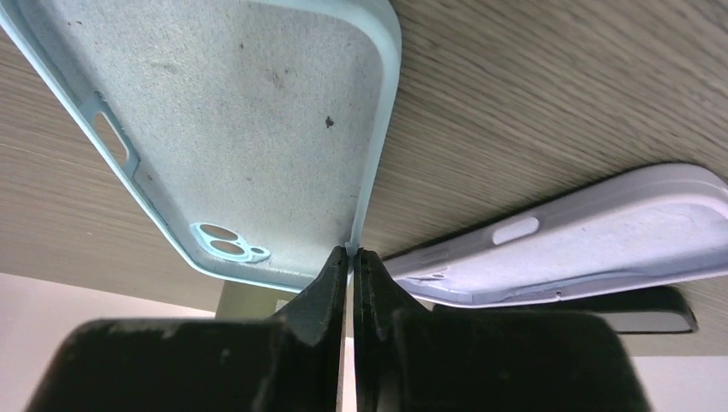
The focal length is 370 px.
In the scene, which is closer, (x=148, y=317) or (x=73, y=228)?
(x=73, y=228)

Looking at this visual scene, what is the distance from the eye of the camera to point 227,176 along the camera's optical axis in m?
0.126

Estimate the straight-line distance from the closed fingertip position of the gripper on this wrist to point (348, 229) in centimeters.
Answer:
1.1

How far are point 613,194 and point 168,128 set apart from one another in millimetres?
131

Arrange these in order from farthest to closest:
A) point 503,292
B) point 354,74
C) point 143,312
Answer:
1. point 143,312
2. point 503,292
3. point 354,74

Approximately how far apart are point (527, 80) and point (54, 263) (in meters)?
0.394

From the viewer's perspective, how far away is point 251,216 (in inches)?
5.85

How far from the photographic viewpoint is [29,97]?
0.106 metres

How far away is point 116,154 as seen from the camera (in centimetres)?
12.6

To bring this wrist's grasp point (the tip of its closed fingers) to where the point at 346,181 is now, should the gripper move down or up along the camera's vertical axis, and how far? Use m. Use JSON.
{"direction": "up", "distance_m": 0.026}

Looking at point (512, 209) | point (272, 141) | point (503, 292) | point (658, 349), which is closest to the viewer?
point (272, 141)

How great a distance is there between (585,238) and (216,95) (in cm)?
13.7

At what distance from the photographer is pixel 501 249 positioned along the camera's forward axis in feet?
0.449

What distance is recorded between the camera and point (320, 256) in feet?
0.560

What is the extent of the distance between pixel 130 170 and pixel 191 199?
0.023 m

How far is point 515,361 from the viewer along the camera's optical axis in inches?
1.26

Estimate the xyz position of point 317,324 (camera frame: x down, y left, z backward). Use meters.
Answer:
(0.023, 0.009, -0.071)

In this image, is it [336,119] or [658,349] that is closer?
[336,119]

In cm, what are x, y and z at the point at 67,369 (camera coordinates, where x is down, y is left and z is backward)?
(1.4, 2.5, -3.1)

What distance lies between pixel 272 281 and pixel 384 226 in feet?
0.240

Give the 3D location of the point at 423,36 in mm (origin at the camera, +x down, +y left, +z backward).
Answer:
(-34, -12, -73)

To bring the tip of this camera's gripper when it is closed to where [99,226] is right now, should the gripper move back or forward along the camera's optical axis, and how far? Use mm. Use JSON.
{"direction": "forward", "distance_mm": 59}

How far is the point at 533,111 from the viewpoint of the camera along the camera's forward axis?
0.289ft

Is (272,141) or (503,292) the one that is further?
(503,292)

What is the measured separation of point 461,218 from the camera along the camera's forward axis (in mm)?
146

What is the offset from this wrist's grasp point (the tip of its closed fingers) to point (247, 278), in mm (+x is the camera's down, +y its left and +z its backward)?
(19, 57, -43)

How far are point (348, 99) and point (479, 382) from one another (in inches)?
2.83
